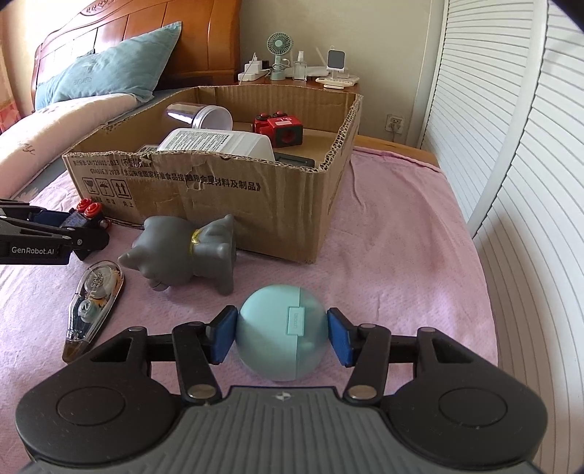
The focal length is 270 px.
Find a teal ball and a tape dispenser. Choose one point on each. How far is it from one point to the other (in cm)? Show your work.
Teal ball: at (281, 332), depth ~ 11.4 cm
Tape dispenser: at (93, 303), depth ~ 15.7 cm
Offset across the image ~ 13.3 cm
Depth offset = 15.7 - 11.4 = 4.3 cm
Total distance = sqrt(offset across the image**2 + depth offset**2) = sqrt(13.3**2 + 4.3**2) = 14.0 cm
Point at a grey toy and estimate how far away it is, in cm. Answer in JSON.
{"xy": [190, 252], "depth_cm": 16.2}
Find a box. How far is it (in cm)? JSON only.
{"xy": [292, 204], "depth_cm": 15.5}
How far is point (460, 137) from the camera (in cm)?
65.4
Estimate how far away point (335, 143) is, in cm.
16.9
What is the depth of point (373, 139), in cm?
37.1
